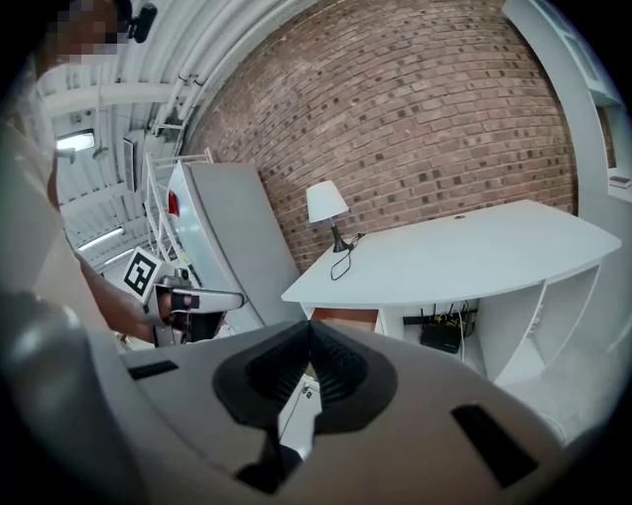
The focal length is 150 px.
| far object the spot at (392, 283) vs the spot at (442, 337) | The spot at (442, 337). |
| Distance (the spot at (225, 295), the spot at (442, 337)) | 118.5 centimetres. |
| the spot at (256, 131) vs the spot at (362, 266) closest | The spot at (362, 266). |
| measured depth of the spot at (369, 313) | 55.0 centimetres. |
